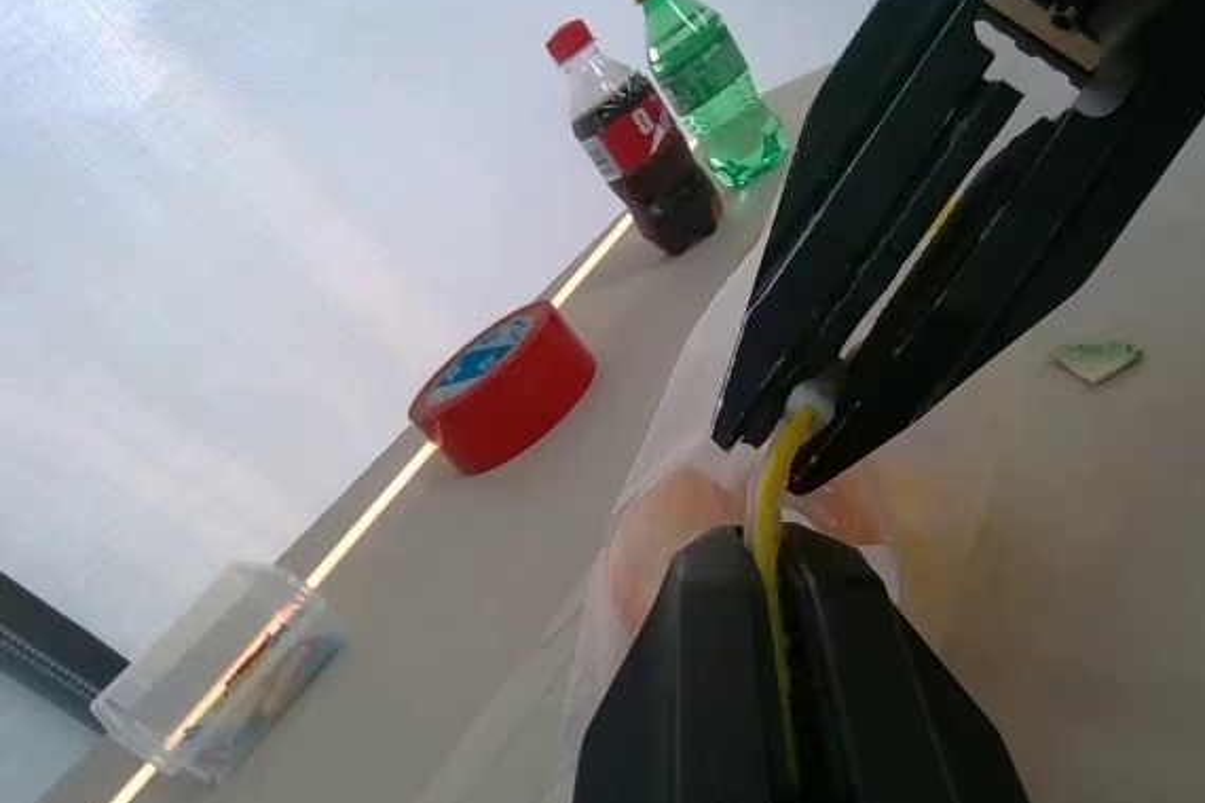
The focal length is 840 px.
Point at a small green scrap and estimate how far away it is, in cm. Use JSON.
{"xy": [1098, 358], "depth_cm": 24.7}
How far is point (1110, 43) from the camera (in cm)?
10.2
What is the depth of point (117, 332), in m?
0.695
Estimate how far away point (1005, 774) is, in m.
0.063
